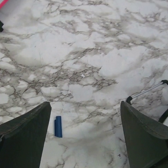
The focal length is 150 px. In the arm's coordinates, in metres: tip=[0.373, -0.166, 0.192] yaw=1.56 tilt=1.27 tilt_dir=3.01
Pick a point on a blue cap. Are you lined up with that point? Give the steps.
Blue cap: pixel (57, 126)
Spot straight below the gripper: (58, 125)
Error right in the picture ≈ 0.000 m
Error up in the picture ≈ -0.002 m
Picture right, in the arm's axes = (cos(yaw), sin(yaw)) = (cos(1.56), sin(1.56)) = (0.011, 1.000)
Picture up, in the arm's axes = (-sin(yaw), cos(yaw)) = (-1.000, 0.011)
Move = error right * picture right + error up * picture up = 0.000 * (0.011, 1.000) + (-0.002) * (-1.000, 0.011) = (0.002, 0.000) m
Target = tip + move = (0.373, -0.166) + (0.002, 0.000) = (0.375, -0.166) m
Length of the move = sqrt(0.002^2 + 0.000^2) = 0.002 m
Lined up (within 0.02 m)? 0.002 < 0.02, so yes
